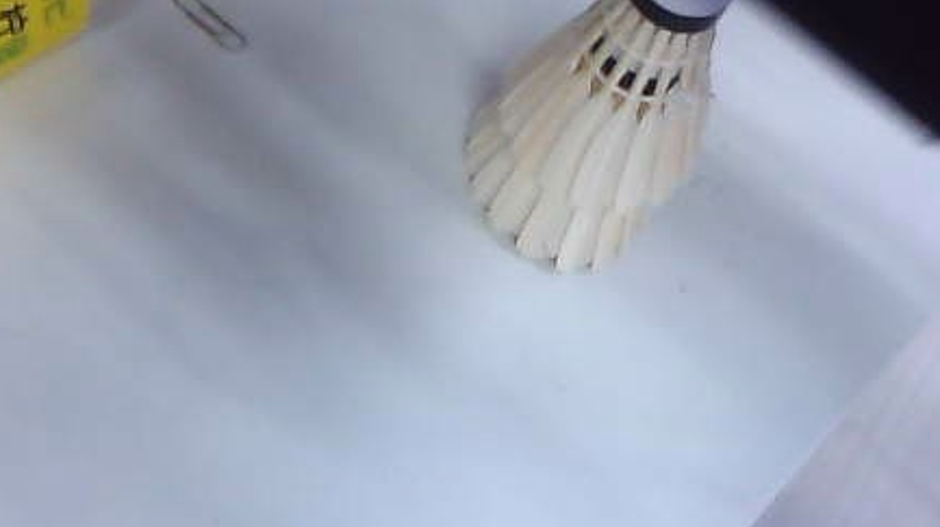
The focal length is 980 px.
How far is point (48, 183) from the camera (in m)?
0.266
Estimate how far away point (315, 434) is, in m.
0.257
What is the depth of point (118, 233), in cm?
26.6
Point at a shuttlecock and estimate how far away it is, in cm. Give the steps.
Position in the image: (589, 135)
Edge pixels: (542, 45), (688, 174)
Size in pixels = √((688 - 542)² + (174 - 45)²) = 195 px
Real size ≈ 5.8 cm
Distance = focal length · real size / size in pixels = 980 · 5.8 / 195 = 29.1 cm
